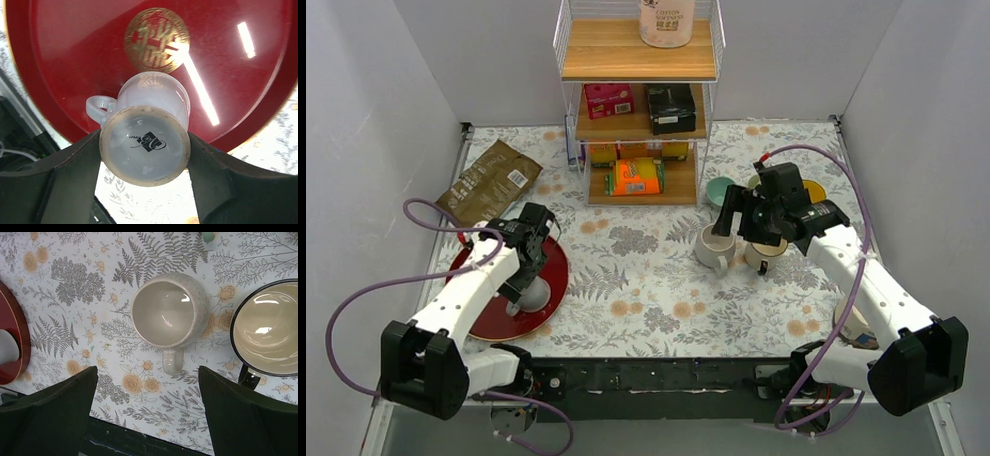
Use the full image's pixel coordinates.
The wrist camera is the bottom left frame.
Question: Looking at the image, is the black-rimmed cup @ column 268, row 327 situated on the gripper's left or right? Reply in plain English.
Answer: Right, as far as I can tell.

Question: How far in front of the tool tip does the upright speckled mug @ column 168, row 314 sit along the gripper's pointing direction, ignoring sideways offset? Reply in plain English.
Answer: 13 cm ahead.

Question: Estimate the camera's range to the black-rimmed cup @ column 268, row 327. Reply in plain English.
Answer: Approximately 24 cm.

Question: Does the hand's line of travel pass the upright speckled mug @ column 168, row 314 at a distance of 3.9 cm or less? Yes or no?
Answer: No

